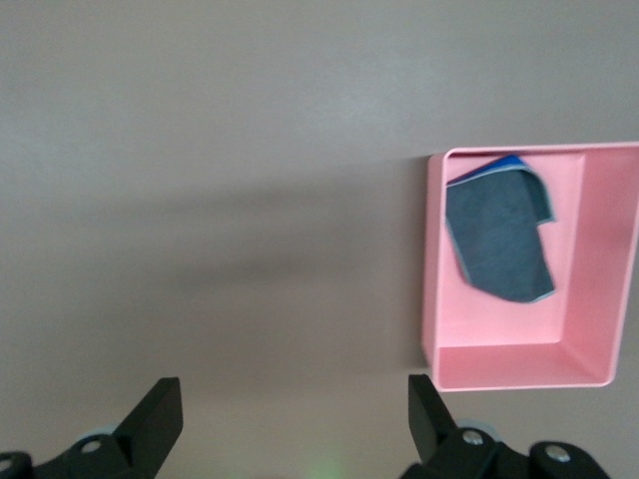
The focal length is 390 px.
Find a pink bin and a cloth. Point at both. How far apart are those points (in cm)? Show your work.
Pink bin: pixel (518, 369), depth: about 55.4 cm
Cloth: pixel (498, 234), depth: about 54.9 cm
Difference across the image: about 19.9 cm
Depth difference = 55.4 - 54.9 = 0.5 cm
Distance = sqrt(difference across the image^2 + depth difference^2) = sqrt(19.9^2 + 0.5^2) = 19.9 cm
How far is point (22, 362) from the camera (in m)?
0.62
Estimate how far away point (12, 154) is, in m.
0.54
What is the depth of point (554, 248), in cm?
57.6
